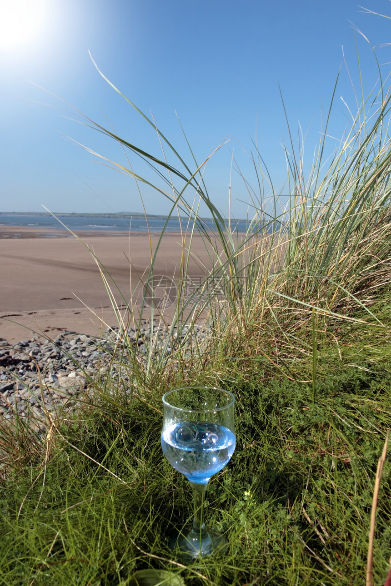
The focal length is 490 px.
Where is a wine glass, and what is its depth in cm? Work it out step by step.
Position in the image: (198, 454)
Endpoints: (198, 387), (198, 556)
Size in the image = 556 - 387 = 169 px
Physical size: about 17.0 cm
Distance from the camera = focal length * physical size / size in the image = 490 * 17.0 / 169 = 49.3 cm
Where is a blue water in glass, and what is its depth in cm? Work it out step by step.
Position in the image: (198, 449)
Endpoints: (162, 445), (233, 452)
Size in the image = sqrt((233 - 162)^2 + (452 - 445)^2) = 71 px
Physical size: about 7.0 cm
Distance from the camera = focal length * physical size / size in the image = 490 * 7.0 / 71 = 48.3 cm
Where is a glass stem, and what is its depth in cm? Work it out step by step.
Position in the image: (198, 507)
Endpoints: (198, 484), (198, 534)
Size in the image = 534 - 484 = 50 px
Physical size: about 5.2 cm
Distance from the camera = focal length * physical size / size in the image = 490 * 5.2 / 50 = 51.0 cm
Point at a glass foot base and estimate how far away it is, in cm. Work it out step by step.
Position in the image: (198, 544)
Endpoints: (168, 546), (227, 543)
Size in the image = sqrt((227 - 168)^2 + (546 - 543)^2) = 59 px
Physical size: about 6.0 cm
Distance from the camera = focal length * physical size / size in the image = 490 * 6.0 / 59 = 49.8 cm
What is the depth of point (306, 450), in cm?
61.5
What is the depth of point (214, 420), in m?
0.489
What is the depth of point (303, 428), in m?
0.649
